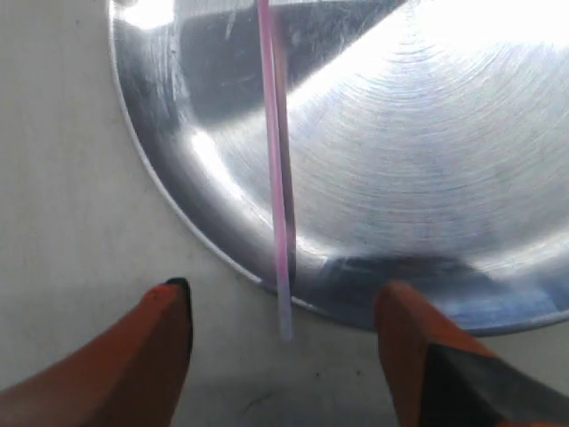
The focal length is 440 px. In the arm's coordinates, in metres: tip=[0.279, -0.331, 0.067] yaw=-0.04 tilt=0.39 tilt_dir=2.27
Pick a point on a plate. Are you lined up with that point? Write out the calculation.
Plate: at (429, 116)
Spot straight below the gripper: (330, 255)
Gap right in the picture ≈ 0.039 m
Gap up in the picture ≈ 0.059 m
Picture right, in the arm's axes = (cos(yaw), sin(yaw)) = (cos(-0.04), sin(-0.04)) = (0.999, -0.040)
Picture up, in the arm's axes = (-sin(yaw), cos(yaw)) = (0.040, 0.999)
Move = gap right × picture right + gap up × picture up = 0.039 × (0.999, -0.040) + 0.059 × (0.040, 0.999) = (0.041, 0.057) m
Goal = tip + move = (0.279, -0.331) + (0.041, 0.057) = (0.320, -0.274) m
Length of the move = √(0.041² + 0.057²) = 0.070 m
Lined up (within 0.02 m)? 0.070 ≥ 0.02, so no
